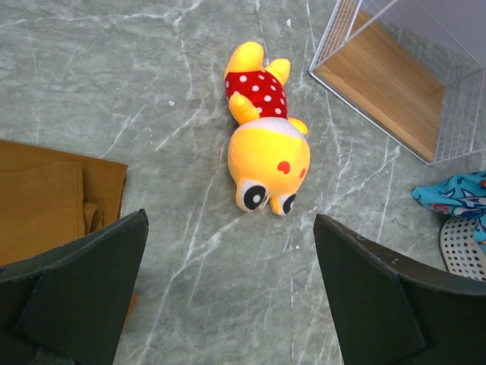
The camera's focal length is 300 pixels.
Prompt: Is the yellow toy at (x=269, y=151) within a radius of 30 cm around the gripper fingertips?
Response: yes

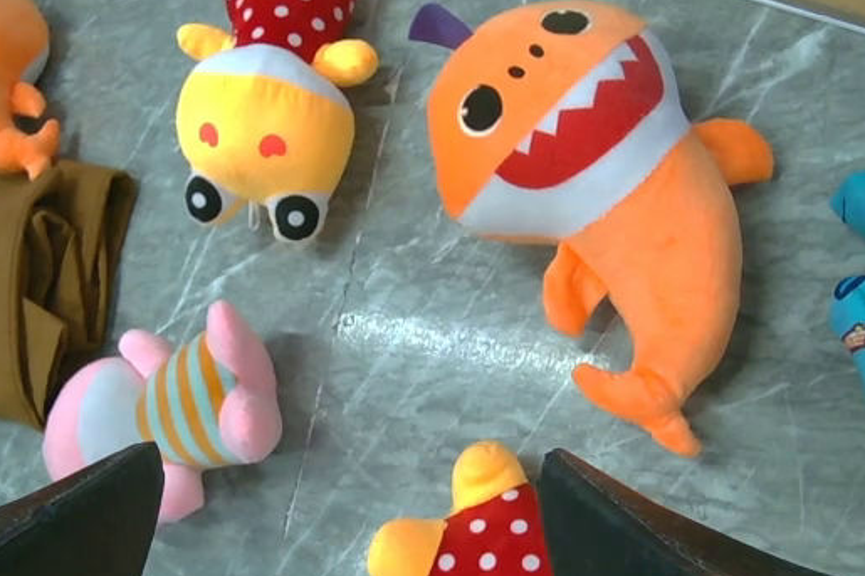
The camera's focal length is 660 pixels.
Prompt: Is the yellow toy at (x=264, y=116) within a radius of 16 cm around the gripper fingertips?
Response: no

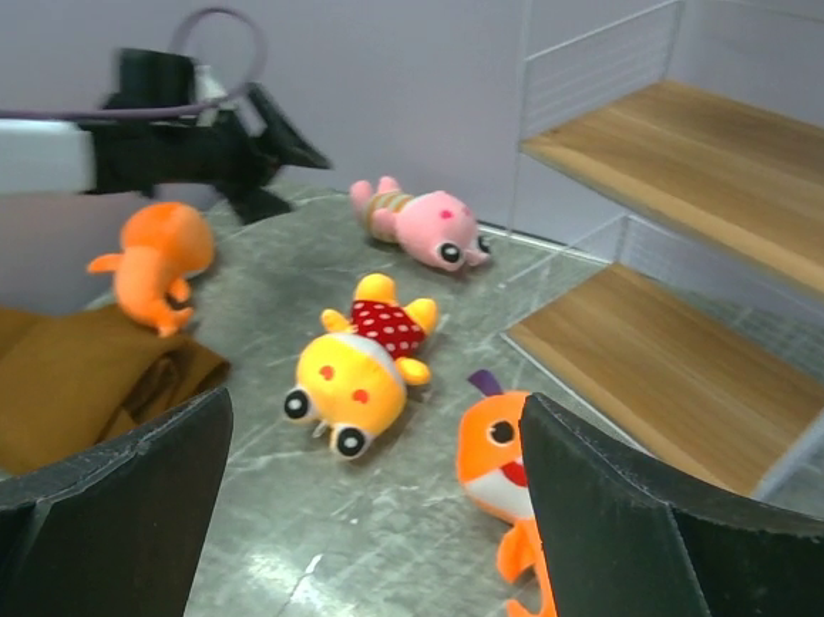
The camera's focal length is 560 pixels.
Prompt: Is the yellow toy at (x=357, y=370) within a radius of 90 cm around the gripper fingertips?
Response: yes

